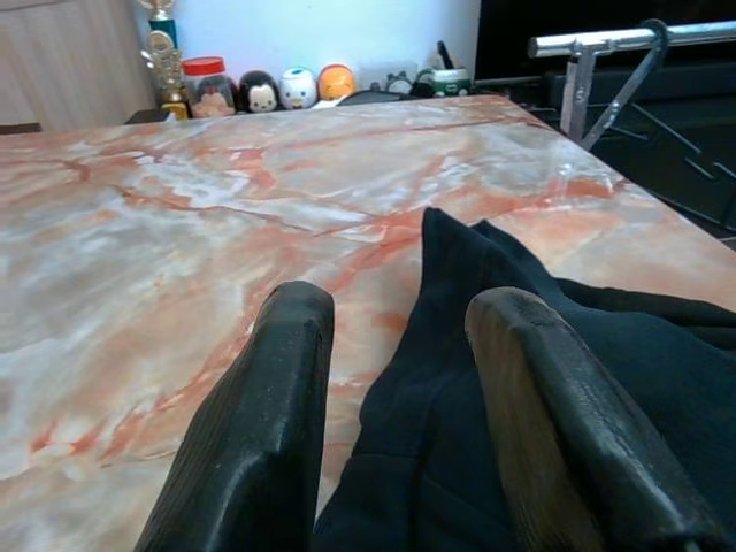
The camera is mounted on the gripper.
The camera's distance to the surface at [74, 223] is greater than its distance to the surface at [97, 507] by 9 inches.
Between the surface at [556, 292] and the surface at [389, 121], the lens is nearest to the surface at [556, 292].
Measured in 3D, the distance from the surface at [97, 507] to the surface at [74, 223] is 12 inches.
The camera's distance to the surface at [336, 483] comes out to 8 inches.
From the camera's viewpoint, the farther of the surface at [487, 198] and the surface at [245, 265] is the surface at [487, 198].
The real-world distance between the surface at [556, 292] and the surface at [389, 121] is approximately 17 inches.
